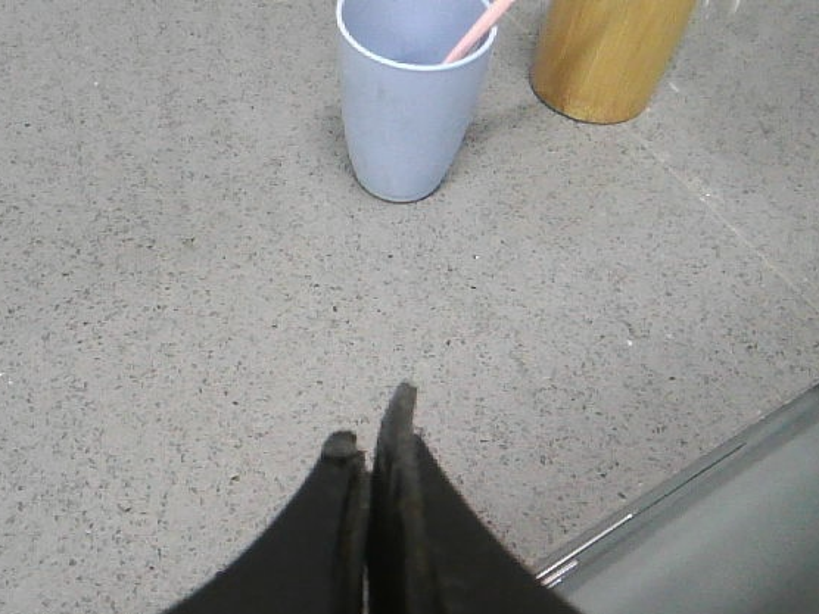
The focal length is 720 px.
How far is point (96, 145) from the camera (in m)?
0.433
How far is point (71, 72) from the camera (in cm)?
46.7
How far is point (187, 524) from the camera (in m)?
0.314
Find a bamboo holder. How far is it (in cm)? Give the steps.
Location: (603, 50)
Opposite edges: (533, 61), (668, 61)
Apparent size = 668 − 533 = 135 px
Real size ≈ 8.1 cm
Depth = focal length × real size ÷ apparent size = 720 × 8.1 ÷ 135 = 43.2 cm
